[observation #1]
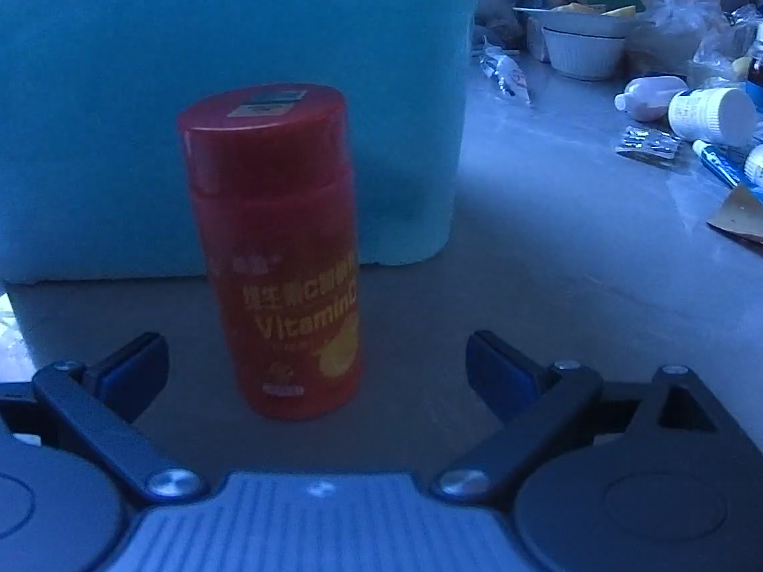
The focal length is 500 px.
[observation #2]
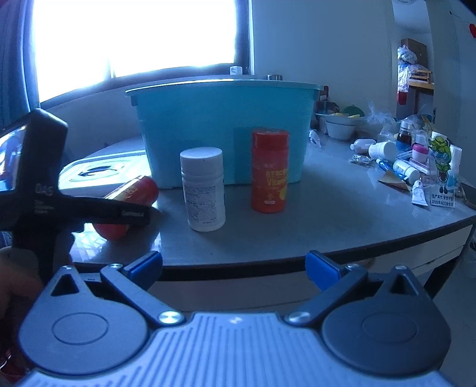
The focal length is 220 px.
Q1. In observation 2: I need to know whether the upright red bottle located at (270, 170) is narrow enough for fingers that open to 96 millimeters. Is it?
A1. Yes.

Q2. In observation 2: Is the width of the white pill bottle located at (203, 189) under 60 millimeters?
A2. Yes.

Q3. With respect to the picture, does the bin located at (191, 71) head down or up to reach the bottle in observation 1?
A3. Down.

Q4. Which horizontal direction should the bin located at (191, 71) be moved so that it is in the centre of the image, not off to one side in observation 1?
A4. Right.

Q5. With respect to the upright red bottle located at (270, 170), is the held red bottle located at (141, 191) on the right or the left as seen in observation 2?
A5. Left.

